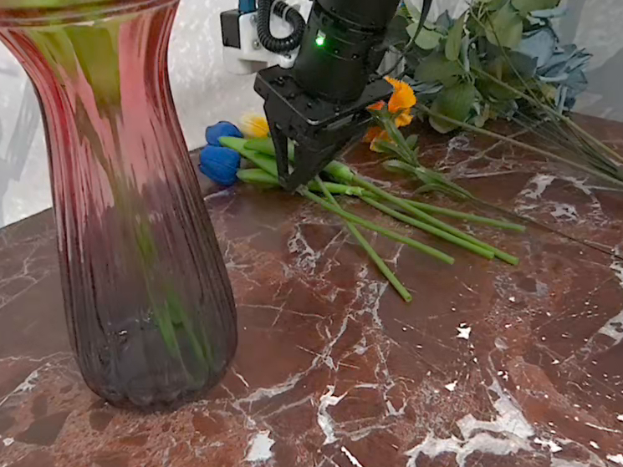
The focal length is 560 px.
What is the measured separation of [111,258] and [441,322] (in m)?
0.222

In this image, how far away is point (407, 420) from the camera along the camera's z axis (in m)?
0.317

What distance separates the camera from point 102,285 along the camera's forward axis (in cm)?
28.8

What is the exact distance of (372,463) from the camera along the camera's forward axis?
0.963 ft

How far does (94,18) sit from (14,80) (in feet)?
1.258

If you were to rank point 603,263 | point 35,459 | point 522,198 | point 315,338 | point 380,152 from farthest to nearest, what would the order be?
point 380,152, point 522,198, point 603,263, point 315,338, point 35,459

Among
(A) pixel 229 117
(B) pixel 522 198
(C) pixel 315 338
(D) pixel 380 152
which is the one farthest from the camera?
(A) pixel 229 117

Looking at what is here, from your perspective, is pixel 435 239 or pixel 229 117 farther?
pixel 229 117

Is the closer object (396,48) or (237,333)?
(237,333)

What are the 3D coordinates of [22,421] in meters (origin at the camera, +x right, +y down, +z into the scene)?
(-0.177, 0.107, 0.317)

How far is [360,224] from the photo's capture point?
50.1 centimetres

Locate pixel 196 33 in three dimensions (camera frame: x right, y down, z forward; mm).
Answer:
(-140, -216, 677)

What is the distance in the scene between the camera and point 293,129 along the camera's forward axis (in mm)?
440

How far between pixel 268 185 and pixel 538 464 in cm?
35.6

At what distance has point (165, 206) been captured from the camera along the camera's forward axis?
0.288 metres

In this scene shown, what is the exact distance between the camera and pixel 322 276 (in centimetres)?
44.1

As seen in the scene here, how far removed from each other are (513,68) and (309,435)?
0.482m

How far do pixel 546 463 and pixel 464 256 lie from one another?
0.611 feet

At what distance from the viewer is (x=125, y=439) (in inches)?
12.03

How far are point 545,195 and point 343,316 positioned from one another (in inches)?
9.67

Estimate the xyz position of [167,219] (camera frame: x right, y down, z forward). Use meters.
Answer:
(-0.076, -0.006, 0.290)

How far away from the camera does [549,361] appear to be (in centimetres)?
35.6
